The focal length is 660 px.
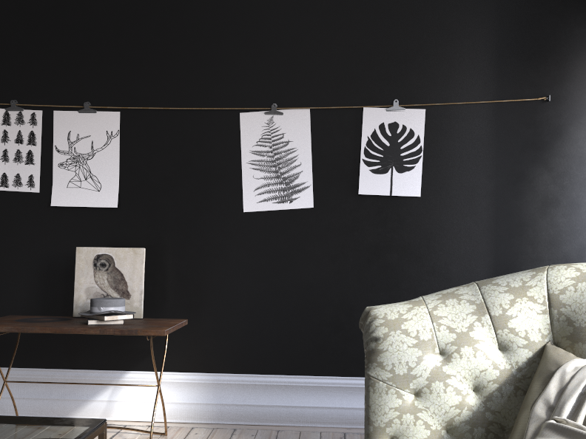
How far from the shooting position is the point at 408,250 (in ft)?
14.0

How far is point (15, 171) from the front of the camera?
4.45 m

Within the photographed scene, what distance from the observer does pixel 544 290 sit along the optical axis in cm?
242

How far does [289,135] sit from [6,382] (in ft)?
7.63

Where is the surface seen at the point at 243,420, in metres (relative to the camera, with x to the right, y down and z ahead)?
(-0.32, 1.33, 4.26)

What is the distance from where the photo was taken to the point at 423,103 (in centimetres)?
432

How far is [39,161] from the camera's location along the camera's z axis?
445cm

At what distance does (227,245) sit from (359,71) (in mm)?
1435

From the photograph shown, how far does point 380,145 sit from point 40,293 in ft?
8.15

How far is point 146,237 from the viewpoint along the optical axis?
14.4 feet

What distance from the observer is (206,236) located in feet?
14.3

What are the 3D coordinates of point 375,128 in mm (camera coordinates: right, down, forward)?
(537, -593, 4309)

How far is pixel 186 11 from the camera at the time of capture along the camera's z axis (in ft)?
14.6

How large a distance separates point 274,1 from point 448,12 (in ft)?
3.71

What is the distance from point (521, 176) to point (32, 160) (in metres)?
3.24

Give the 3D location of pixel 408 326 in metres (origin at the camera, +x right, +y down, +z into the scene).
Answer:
(0.44, 0.41, 2.47)

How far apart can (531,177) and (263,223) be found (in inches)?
69.3

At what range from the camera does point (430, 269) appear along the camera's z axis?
4.27 meters
